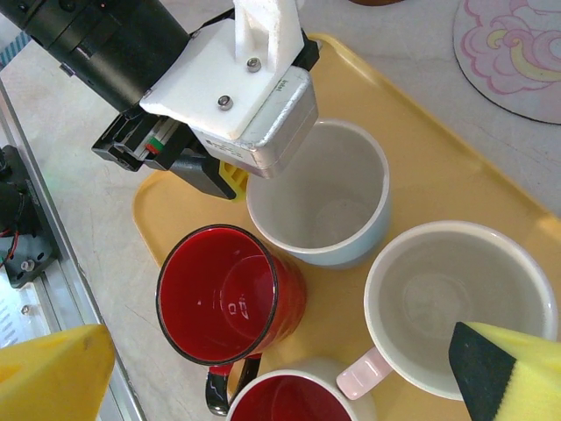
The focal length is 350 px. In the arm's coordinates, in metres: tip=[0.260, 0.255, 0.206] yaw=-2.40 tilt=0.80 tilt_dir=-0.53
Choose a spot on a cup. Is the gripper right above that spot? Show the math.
Cup: at (319, 197)
Where the gripper would land: (353, 324)
Offset right in the picture ≈ -0.017 m
Offset up in the picture ≈ 0.097 m
Picture right, in the arm's axes = (cos(yaw), sin(yaw)) = (cos(-2.40), sin(-2.40)) = (-0.737, -0.675)
Picture up, in the arm's axes = (-sin(yaw), cos(yaw)) = (0.675, -0.737)
Move = offset right · picture right + offset up · picture up = -0.017 · (-0.737, -0.675) + 0.097 · (0.675, -0.737) = (0.078, -0.060) m
Goal = tip + move = (0.260, 0.255) + (0.078, -0.060) = (0.338, 0.195) m
Length of the move = √(0.078² + (-0.060)²) = 0.098 m
Lined up (within 0.02 m)? 0.098 ≥ 0.02, so no
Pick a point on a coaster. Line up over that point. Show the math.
Coaster: at (513, 44)
Where the gripper would land: (353, 324)
Offset right in the picture ≈ 0.147 m
Offset up in the picture ≈ 0.217 m
Picture right, in the arm's axes = (cos(yaw), sin(yaw)) = (cos(-2.40), sin(-2.40)) = (-0.737, -0.675)
Picture up, in the arm's axes = (-sin(yaw), cos(yaw)) = (0.675, -0.737)
Move = offset right · picture right + offset up · picture up = 0.147 · (-0.737, -0.675) + 0.217 · (0.675, -0.737) = (0.038, -0.259) m
Goal = tip + move = (0.260, 0.255) + (0.038, -0.259) = (0.298, -0.004) m
Length of the move = √(0.038² + (-0.259)²) = 0.262 m
Lined up before moving (within 0.02 m)? 0.262 ≥ 0.02, so no
